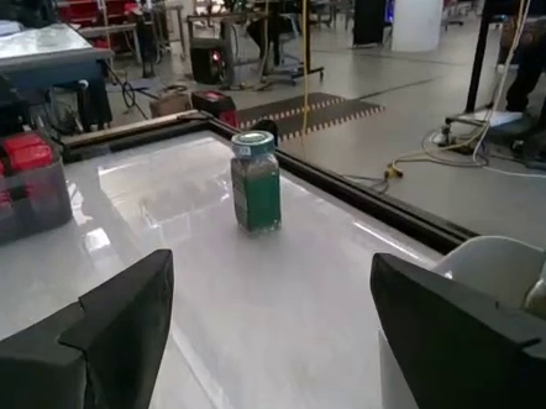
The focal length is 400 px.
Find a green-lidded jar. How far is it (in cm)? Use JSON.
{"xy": [252, 164], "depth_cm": 42.7}
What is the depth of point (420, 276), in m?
0.088
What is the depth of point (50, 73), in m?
1.133
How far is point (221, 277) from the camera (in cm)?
40.2
